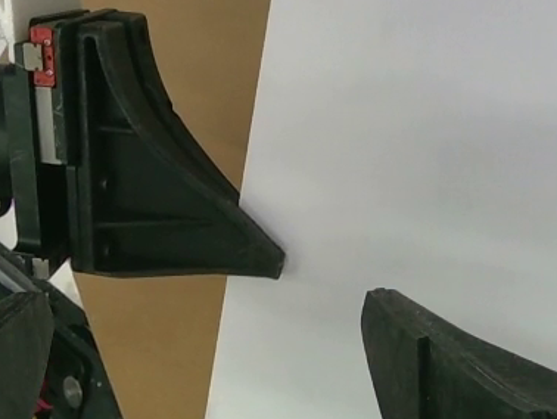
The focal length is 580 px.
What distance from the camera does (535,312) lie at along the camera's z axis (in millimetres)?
257

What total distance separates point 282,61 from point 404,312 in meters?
0.142

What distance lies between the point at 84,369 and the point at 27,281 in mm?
128

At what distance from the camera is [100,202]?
0.226 meters

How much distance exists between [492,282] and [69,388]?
1.349ft

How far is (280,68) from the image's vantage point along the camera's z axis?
0.237 metres

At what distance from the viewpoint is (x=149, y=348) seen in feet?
1.458

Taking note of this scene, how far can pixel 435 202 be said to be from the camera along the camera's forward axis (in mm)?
246

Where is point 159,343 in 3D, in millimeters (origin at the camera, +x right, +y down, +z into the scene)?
(-91, 102, 436)

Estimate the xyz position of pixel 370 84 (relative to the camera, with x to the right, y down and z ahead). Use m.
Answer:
(0.036, -0.049, 0.232)

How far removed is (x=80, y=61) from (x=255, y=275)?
0.366ft

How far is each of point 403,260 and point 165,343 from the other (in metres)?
0.240

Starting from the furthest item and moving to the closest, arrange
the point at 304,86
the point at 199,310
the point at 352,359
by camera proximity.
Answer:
the point at 199,310
the point at 352,359
the point at 304,86

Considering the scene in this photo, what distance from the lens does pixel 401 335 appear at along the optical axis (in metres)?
0.120

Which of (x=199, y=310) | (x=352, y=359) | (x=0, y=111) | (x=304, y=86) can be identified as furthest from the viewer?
(x=199, y=310)

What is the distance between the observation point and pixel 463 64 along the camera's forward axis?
22.6cm

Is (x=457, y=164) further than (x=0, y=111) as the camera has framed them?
Yes

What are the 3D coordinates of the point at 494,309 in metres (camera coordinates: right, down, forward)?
(0.094, 0.044, 0.260)

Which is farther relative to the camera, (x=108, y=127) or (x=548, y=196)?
(x=548, y=196)

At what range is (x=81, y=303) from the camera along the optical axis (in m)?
0.498

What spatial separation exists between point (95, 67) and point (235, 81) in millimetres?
175

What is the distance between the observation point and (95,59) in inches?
8.07

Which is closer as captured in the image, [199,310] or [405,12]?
[405,12]
